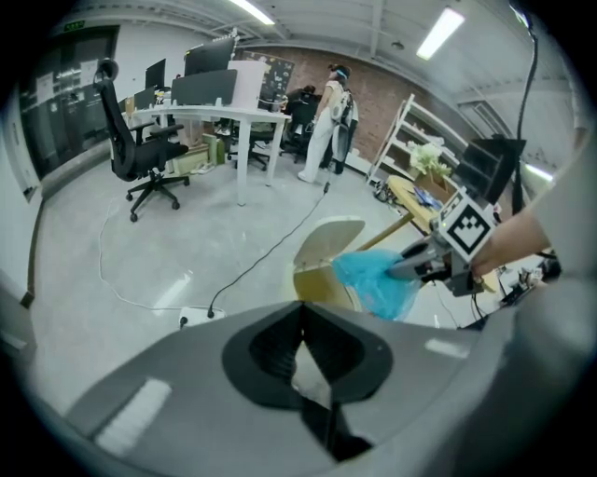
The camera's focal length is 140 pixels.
Of the two, the spot at [338, 168] and the spot at [173, 179], the farther is the spot at [338, 168].
Out of the spot at [287, 267] and the spot at [381, 190], the one further from the camera is the spot at [381, 190].
The distance from the camera to the spot at [312, 192] exceeds that to the spot at [268, 107] by 31 inches.
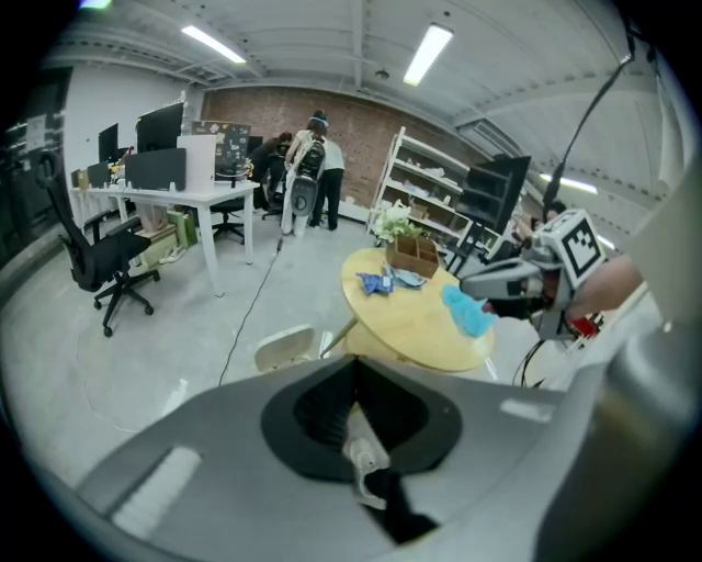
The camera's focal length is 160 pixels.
Of the two, the spot at [426, 231] and the spot at [383, 256], the farther is the spot at [426, 231].
Out of the spot at [434, 187] and the spot at [450, 278], the one further from the camera is the spot at [434, 187].
The distance from the camera to the spot at [274, 238] exceeds that to the spot at [280, 288] by 26 inches.
